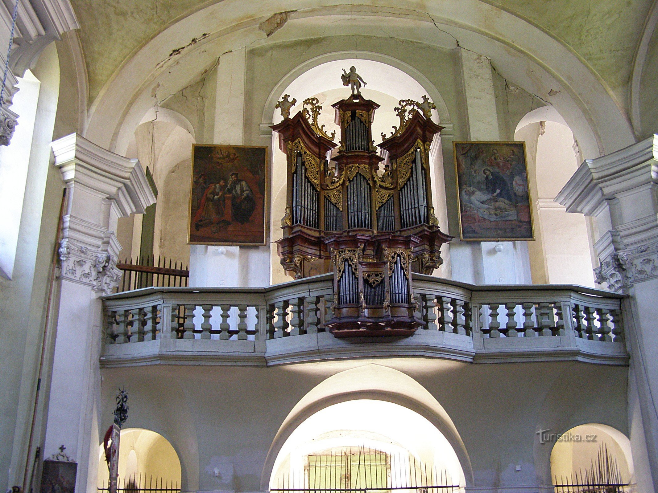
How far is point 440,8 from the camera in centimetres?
1168

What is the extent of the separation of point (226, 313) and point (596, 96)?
6346 mm

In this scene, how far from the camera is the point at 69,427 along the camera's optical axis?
8.38m

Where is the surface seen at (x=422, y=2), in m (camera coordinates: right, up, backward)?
(1.53, 3.98, -11.66)

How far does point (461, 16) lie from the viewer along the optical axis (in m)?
11.6

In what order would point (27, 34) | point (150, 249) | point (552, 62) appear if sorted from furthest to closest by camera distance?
point (150, 249)
point (552, 62)
point (27, 34)

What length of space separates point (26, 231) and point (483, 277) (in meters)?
6.34

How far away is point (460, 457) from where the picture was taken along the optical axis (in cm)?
957

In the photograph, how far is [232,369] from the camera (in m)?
8.86

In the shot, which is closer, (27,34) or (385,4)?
(27,34)

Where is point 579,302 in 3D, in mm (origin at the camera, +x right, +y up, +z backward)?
(3231, -717, -9234)

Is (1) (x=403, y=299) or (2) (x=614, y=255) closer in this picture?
(1) (x=403, y=299)

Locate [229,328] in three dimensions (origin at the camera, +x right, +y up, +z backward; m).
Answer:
(-1.29, -1.07, -9.32)

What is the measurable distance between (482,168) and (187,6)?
16.9ft

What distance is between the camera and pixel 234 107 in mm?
11812

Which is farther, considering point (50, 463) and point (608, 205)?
point (608, 205)

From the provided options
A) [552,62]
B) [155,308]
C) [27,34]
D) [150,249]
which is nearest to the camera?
[27,34]

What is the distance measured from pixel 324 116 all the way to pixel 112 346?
826cm

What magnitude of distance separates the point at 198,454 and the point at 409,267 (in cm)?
366

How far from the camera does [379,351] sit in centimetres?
835

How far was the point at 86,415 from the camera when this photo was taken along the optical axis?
28.5 ft

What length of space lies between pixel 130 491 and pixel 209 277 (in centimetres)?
388

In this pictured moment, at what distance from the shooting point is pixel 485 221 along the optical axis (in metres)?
10.9
